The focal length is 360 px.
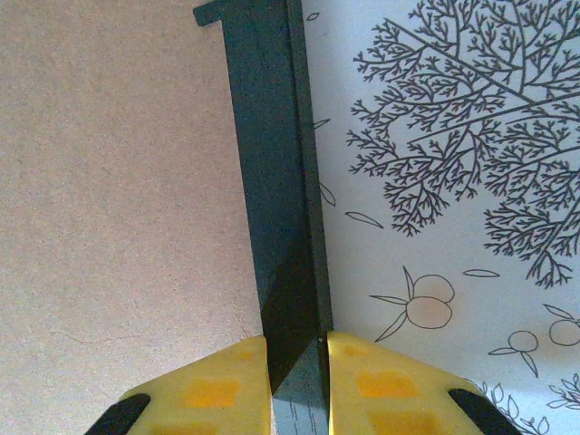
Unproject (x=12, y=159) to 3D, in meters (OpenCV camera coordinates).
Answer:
(-0.097, -0.020, 0.121)

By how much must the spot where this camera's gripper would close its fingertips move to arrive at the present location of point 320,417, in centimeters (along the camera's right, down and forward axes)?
(0.6, 1.8, 0.1)

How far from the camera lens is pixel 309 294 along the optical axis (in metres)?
0.09

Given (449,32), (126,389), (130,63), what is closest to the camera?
(449,32)

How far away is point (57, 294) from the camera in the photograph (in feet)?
0.42

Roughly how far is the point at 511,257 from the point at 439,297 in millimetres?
19

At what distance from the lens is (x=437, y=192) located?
8.4 centimetres

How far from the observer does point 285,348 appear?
0.09 metres

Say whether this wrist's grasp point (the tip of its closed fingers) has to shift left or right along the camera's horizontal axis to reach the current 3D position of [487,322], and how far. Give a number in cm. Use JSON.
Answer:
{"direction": "right", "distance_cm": 4.7}

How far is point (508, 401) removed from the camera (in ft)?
0.29

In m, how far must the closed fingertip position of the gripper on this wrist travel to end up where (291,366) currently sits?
0.005

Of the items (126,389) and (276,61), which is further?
(126,389)

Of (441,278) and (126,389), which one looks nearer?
(441,278)

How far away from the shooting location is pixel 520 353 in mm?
86

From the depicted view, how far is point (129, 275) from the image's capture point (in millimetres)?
116

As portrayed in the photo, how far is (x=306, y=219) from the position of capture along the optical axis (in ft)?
0.28

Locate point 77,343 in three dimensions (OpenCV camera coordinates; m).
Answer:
(-0.079, 0.047, 0.129)

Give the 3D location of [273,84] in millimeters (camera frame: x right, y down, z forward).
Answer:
(-5, -32, 86)

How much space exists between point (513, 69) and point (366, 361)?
7.0 centimetres

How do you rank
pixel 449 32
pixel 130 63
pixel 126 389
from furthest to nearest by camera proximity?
1. pixel 126 389
2. pixel 130 63
3. pixel 449 32

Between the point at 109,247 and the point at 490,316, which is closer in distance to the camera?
the point at 490,316

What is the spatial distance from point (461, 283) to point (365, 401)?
42mm

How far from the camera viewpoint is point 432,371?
7.0 cm

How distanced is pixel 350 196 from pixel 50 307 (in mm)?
118

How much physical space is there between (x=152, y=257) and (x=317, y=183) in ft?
0.19

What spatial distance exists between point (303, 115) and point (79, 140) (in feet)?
0.24

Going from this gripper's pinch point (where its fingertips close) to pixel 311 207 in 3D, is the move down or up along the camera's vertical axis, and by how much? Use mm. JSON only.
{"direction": "up", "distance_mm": 38}
